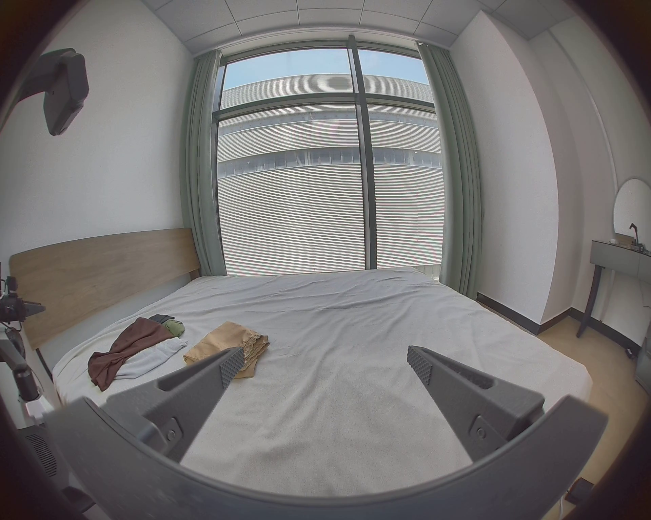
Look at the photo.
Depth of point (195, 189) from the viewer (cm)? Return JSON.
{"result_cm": 128.0}

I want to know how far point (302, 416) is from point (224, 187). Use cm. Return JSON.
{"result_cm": 181.4}

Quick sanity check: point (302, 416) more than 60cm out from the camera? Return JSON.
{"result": false}

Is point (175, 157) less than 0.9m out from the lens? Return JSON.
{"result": false}

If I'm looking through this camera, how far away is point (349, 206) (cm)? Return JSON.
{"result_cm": 154.5}

